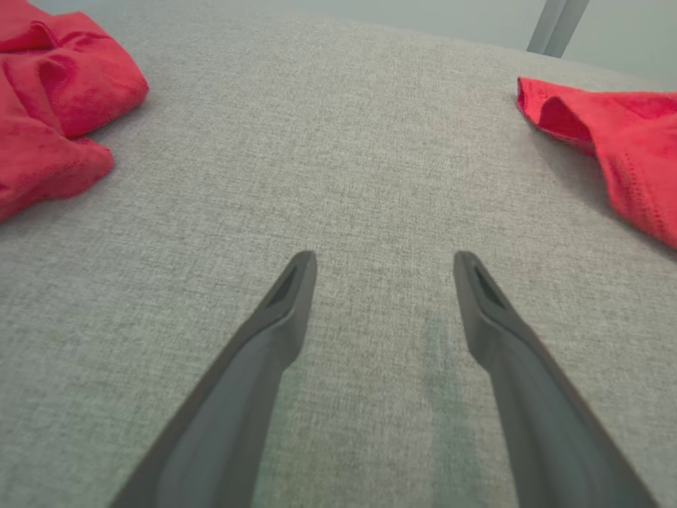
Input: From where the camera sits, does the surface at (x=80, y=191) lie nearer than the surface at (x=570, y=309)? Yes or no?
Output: no
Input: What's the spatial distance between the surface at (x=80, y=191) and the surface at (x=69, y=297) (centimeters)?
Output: 4.9
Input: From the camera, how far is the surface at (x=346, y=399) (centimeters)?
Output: 10.6
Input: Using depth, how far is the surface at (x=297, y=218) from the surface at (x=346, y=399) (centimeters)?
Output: 7.2
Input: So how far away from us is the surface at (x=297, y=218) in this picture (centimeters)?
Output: 14.4
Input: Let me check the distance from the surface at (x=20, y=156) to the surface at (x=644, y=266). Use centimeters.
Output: 24.3
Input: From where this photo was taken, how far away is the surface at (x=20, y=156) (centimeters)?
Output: 12.3
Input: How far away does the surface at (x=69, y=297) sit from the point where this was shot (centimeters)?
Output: 12.3
